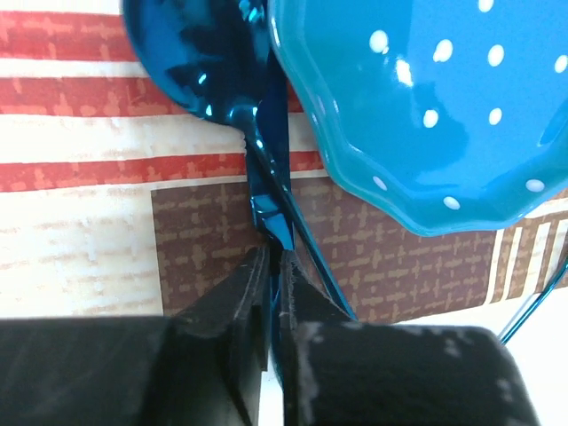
Pick the nearer of the surface at 165,27 and the surface at 404,146. Answer in a sentence.
The nearer one is the surface at 165,27.
Give me the range from the camera to the surface at 461,170. Use cm. Tell me briefly.
About 16.4 centimetres from the camera.
Find the depth of the surface at 66,120. Use cm. Answer in a sentence.
The depth is 11.3 centimetres.
Estimate the camera's range to the surface at 249,104. Use cm. Tell me briefly.
12.5 centimetres, roughly.
Estimate the camera's range to the surface at 75,26. Use cm. Tell me briefly.
About 10.5 centimetres from the camera.
Depth estimate for the surface at 16,290, please. Use cm. Tell me briefly.
12.5 centimetres, roughly.
